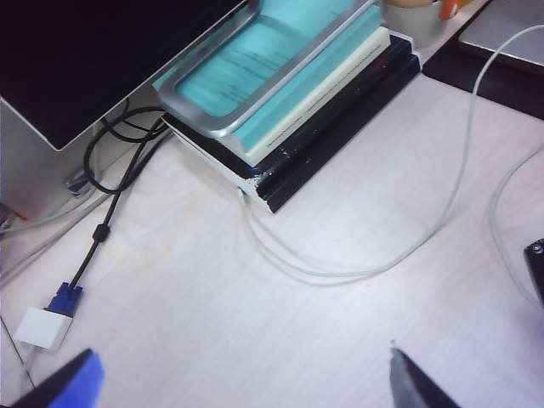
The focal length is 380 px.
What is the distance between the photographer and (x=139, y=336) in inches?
17.09

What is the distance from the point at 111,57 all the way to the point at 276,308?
290mm

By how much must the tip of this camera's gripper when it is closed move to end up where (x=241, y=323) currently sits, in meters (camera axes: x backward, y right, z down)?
(-0.317, -0.031, 0.088)

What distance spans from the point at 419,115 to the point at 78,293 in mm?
484

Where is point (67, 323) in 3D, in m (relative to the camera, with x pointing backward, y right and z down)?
(-0.458, -0.250, 0.140)

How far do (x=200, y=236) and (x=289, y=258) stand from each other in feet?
0.404

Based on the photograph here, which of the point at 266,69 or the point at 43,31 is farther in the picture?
the point at 266,69

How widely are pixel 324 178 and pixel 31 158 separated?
385 mm

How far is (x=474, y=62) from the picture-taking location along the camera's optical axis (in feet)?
1.701

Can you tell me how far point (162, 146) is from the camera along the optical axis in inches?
23.38

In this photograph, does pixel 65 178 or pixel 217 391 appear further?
pixel 65 178

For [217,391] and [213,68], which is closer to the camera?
[217,391]

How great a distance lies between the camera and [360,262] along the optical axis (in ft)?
1.361

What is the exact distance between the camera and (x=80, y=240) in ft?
1.750

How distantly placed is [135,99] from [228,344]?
1.181 feet

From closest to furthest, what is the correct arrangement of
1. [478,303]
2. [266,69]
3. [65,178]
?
[478,303] < [266,69] < [65,178]

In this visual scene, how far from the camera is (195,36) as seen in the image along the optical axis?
0.395 m

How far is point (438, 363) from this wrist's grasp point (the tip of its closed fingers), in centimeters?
31.0

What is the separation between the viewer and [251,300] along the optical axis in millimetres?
423

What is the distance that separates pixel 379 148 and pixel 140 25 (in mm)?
302

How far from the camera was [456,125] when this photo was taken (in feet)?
1.570

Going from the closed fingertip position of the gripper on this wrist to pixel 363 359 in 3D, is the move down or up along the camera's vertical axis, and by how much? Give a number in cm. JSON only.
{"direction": "down", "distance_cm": 10.7}

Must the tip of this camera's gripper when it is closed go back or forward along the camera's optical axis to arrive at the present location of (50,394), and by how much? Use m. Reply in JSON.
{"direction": "back", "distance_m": 0.018}

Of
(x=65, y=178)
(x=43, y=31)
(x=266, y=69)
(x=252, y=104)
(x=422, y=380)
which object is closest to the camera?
(x=422, y=380)

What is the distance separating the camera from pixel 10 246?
55.9 centimetres

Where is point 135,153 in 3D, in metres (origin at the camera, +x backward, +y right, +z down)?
(-0.575, -0.213, -0.077)

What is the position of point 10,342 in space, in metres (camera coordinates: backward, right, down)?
(-0.472, -0.329, 0.168)
